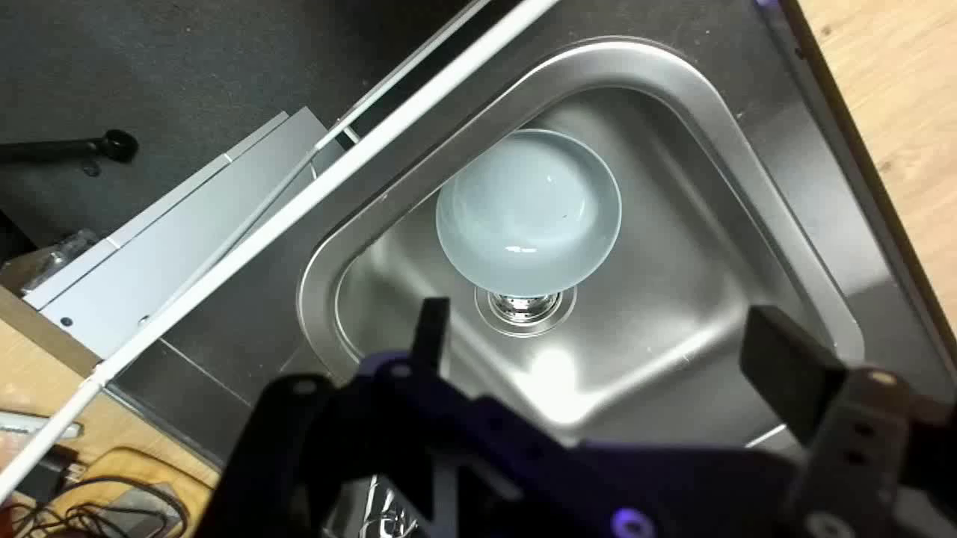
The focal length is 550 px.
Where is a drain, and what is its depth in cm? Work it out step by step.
Location: (519, 316)
Endpoints: (480, 313), (569, 312)
Apparent size = sqrt((569 - 480)**2 + (313 - 312)**2) = 89 px
True size ~ 10.7 cm
Distance from the camera = focal length * true size / apparent size = 550 * 10.7 / 89 = 66.1 cm
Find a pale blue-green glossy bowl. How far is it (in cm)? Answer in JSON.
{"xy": [529, 202], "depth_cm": 59.2}
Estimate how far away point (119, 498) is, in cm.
63.2
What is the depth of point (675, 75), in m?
0.405
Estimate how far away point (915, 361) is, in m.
0.583
